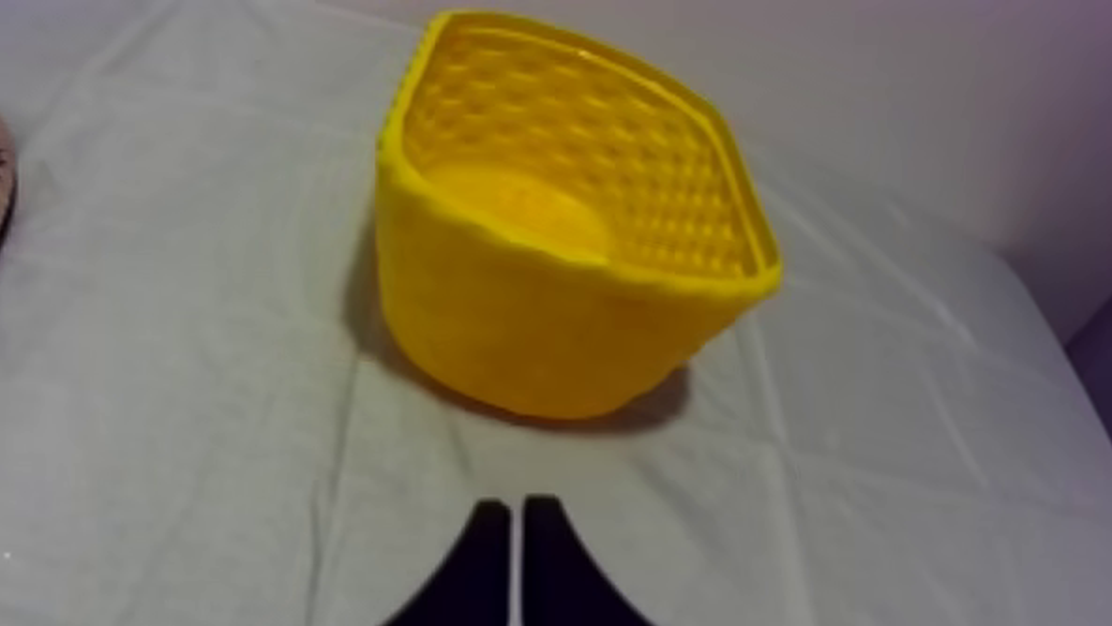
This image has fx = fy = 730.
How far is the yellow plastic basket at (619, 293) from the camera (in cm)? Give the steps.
True size ≈ 14.8 cm
Edges: (379, 157), (748, 305)
Size in the image = √((748 - 379)² + (305 - 157)²) = 398 px
Depth = focal length × true size / size in the image = 730 × 14.8 / 398 = 27.1 cm
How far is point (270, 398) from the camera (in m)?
0.286
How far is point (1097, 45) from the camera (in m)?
0.539
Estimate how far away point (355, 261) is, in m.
0.356
